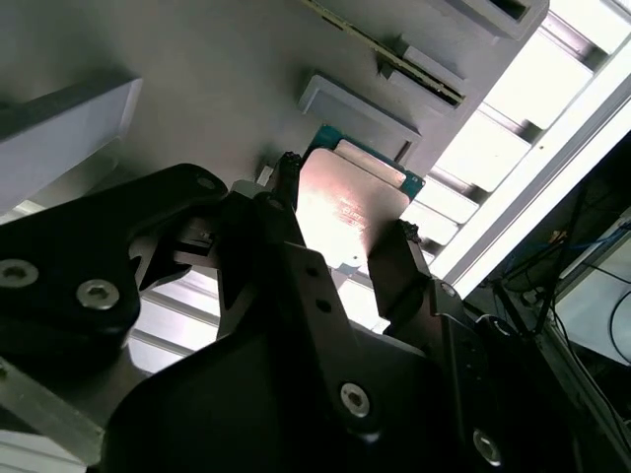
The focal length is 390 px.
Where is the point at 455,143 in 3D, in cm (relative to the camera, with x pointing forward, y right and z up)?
(19.8, 7.2, 4.6)

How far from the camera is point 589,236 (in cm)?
108.9

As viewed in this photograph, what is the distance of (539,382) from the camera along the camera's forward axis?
0.294 ft

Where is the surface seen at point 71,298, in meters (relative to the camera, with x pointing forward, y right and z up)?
(0.062, -0.039, -0.010)

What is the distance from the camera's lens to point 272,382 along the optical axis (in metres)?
0.068

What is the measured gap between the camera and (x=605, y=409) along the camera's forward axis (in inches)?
36.69

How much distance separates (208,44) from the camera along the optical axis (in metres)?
0.170

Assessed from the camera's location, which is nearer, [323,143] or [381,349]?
[381,349]

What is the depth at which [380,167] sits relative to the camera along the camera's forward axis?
0.142m

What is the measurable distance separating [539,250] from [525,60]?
1137 millimetres

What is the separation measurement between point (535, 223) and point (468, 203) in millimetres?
42

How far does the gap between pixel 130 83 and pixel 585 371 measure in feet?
4.026

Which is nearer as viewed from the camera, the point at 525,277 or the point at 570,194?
the point at 570,194

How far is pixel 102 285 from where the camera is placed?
0.067m

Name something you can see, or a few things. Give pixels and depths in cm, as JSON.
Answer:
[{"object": "cpu", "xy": [347, 209], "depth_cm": 14.8}]

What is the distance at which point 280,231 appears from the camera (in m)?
0.101

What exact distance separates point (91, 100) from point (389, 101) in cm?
12.4

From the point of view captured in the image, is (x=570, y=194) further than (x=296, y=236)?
Yes
